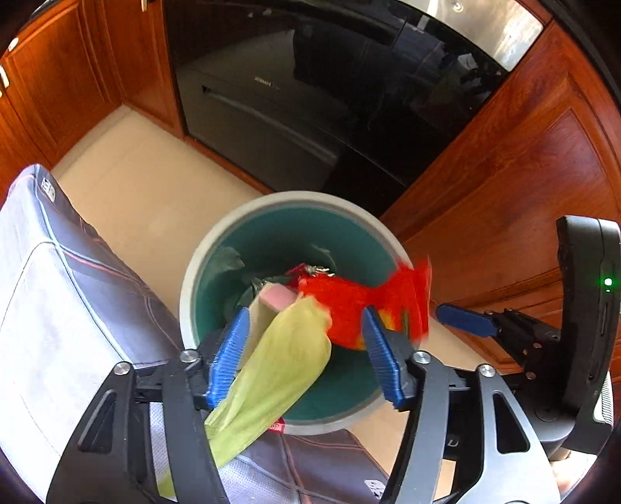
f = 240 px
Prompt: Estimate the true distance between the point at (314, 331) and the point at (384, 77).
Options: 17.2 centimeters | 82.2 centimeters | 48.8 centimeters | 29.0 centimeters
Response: 29.0 centimeters

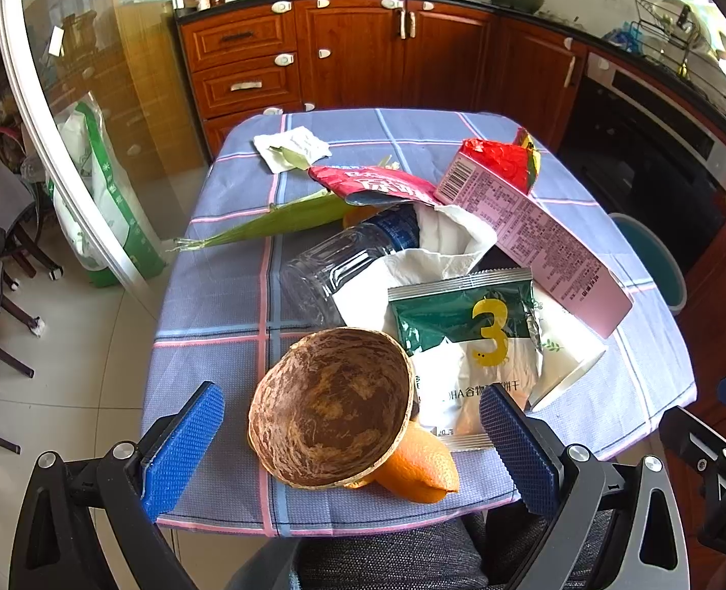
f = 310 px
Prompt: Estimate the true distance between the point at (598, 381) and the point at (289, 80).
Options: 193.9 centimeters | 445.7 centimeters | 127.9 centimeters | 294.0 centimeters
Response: 127.9 centimeters

